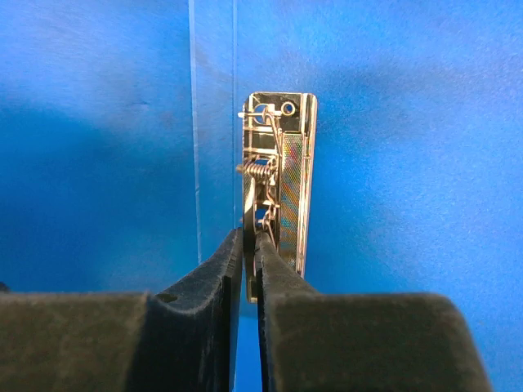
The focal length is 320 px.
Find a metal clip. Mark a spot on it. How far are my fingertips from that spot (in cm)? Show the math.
Where the fingertips would meet: at (251, 240), depth ≈ 14.9 cm
Metal clip: at (279, 118), depth ≈ 13.4 cm
Forward = object depth − fingertip depth = 13.4 − 14.9 = -1.5 cm
Right of the fingertips ≈ 1.2 cm
Down from the fingertips ≈ -5.3 cm
Distance = √(forward² + right² + down²) = √((-1.5)² + 1.2² + (-5.3)²) = 5.6 cm
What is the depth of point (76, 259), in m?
0.190
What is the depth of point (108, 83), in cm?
15.4
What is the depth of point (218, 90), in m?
0.151
